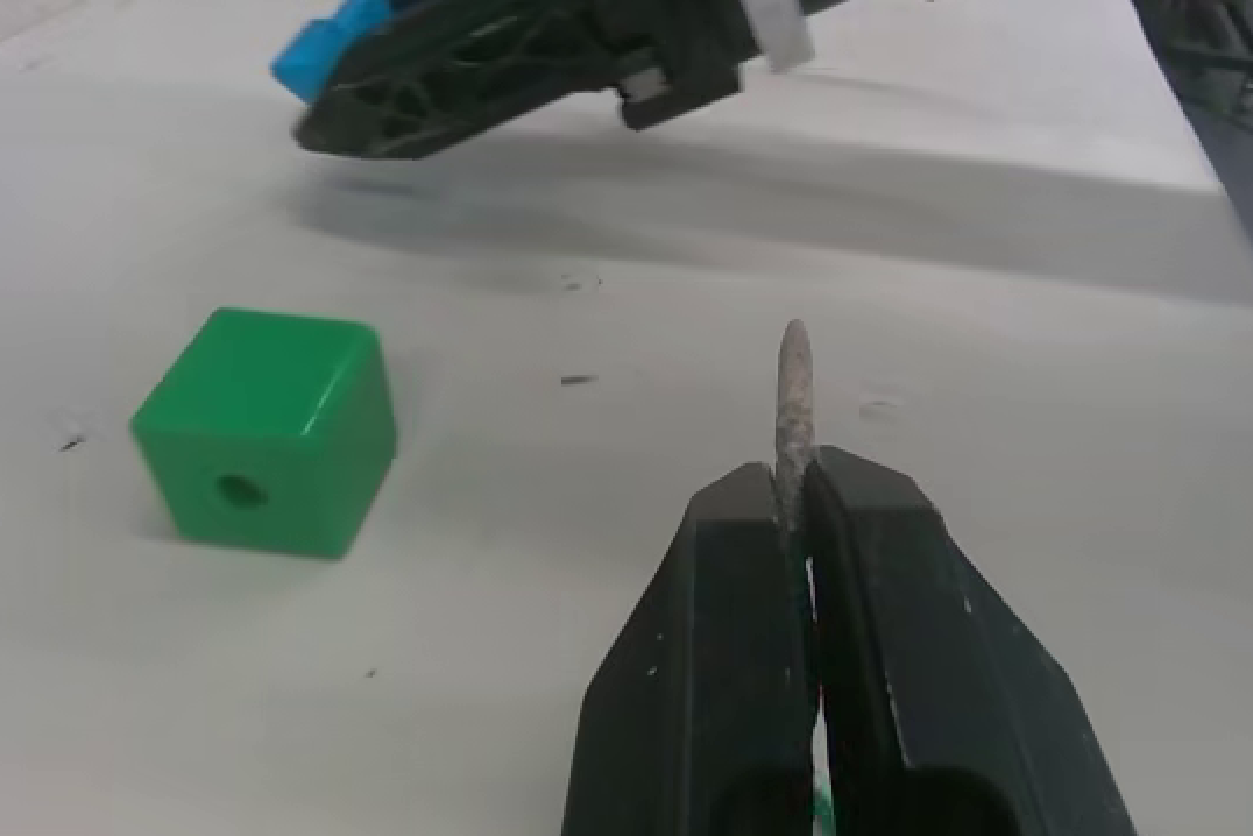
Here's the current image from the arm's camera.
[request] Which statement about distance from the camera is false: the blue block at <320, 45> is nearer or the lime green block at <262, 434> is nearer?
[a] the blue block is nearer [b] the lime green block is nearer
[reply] a
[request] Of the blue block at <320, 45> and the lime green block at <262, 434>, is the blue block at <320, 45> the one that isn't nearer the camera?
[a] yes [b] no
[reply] a
